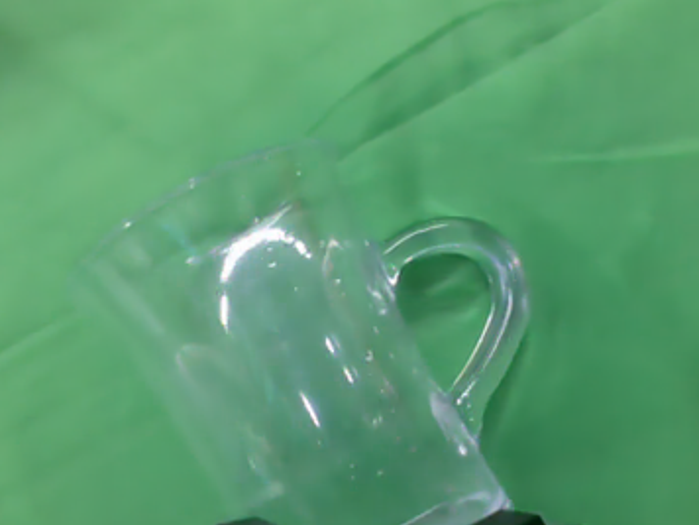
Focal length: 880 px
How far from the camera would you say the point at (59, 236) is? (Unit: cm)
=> About 33.2 cm.
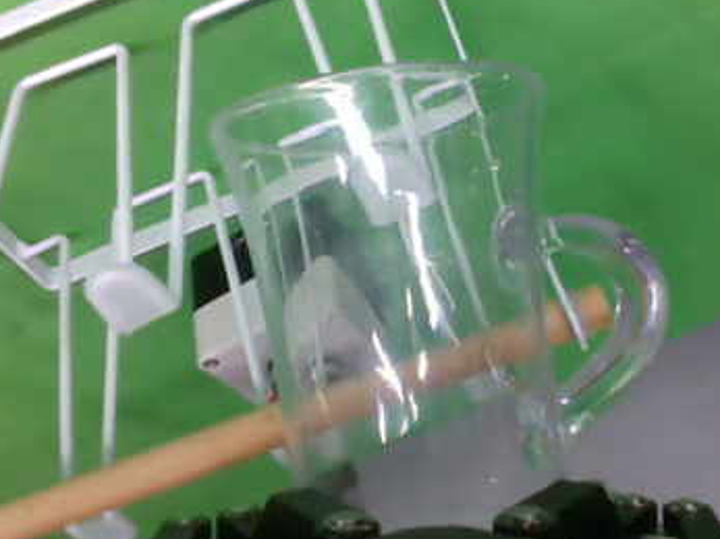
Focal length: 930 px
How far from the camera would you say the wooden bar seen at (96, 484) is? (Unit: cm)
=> About 29.0 cm.
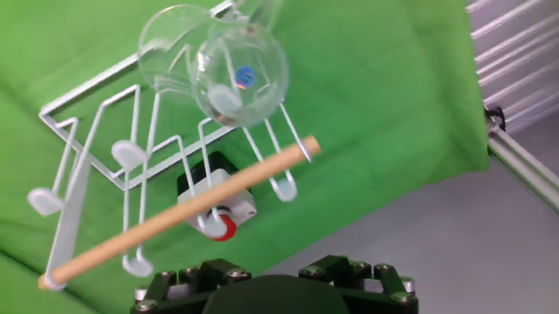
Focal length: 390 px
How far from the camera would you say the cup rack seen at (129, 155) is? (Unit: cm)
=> About 34.4 cm.
